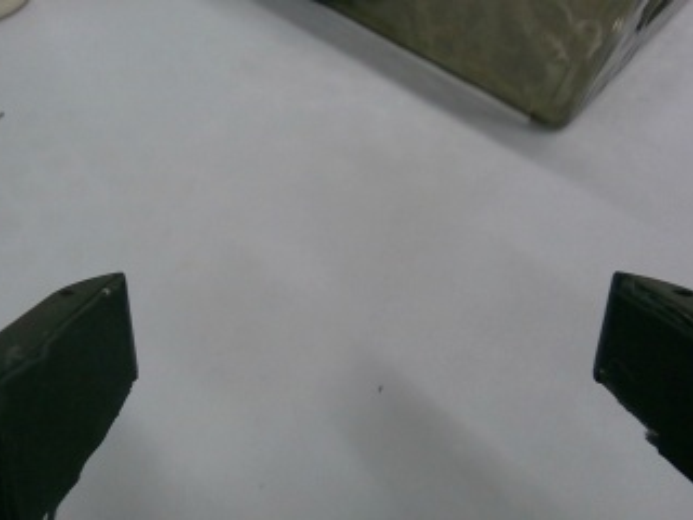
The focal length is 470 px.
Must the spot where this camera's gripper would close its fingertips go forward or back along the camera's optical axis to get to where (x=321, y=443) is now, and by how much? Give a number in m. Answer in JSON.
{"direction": "forward", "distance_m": 0.031}

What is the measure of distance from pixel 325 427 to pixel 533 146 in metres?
0.145

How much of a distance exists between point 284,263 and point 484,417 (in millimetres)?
85

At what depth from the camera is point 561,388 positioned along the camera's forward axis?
0.505 feet

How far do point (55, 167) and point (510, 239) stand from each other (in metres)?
0.191

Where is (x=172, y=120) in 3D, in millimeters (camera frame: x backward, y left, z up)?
(-210, 80, 64)

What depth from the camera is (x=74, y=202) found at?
0.613 feet

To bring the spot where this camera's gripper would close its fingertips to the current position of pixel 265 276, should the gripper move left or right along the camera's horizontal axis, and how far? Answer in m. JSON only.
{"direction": "left", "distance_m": 0.033}

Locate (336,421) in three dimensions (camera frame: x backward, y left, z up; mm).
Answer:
(-147, 3, -50)

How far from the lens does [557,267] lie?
176 millimetres

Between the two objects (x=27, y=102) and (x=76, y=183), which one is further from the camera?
(x=27, y=102)

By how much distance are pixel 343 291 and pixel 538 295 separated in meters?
0.069

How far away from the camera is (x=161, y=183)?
19.2 centimetres

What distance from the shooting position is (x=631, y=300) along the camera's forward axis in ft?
0.261

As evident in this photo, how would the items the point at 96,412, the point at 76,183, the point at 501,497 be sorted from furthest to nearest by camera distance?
the point at 76,183
the point at 501,497
the point at 96,412

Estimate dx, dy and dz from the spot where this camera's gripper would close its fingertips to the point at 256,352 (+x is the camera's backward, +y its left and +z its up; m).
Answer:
(-0.045, 0.033, -0.025)

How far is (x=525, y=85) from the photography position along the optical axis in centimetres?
19.9

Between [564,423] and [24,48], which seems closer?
[564,423]

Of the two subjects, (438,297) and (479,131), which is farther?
(479,131)

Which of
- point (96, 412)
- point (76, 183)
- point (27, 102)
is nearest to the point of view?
point (96, 412)

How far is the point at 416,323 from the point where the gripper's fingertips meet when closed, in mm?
58

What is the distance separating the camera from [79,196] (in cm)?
18.9

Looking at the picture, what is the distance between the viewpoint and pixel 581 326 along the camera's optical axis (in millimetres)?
165

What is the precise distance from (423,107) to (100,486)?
0.192 metres

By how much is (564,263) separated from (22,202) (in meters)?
0.215

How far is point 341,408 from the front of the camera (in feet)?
0.490

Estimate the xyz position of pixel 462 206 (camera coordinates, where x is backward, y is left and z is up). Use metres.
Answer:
(-0.189, -0.045, 0.021)
